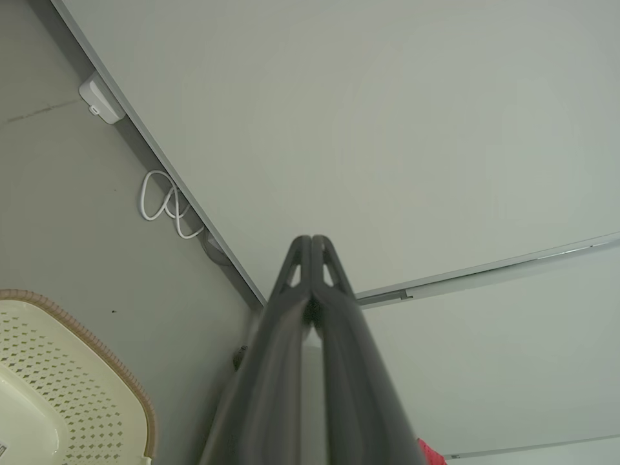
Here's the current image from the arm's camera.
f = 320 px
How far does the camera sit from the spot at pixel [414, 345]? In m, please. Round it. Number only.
1.04
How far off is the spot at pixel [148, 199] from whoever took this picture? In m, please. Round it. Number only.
0.75
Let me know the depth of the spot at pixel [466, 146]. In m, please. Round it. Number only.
0.65
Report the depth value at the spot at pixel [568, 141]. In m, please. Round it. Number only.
0.62
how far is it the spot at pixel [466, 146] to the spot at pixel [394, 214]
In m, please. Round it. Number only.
0.22
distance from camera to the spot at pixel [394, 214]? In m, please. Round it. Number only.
0.77
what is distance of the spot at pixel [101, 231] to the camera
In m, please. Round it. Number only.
0.62
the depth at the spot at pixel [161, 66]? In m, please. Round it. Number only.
0.62
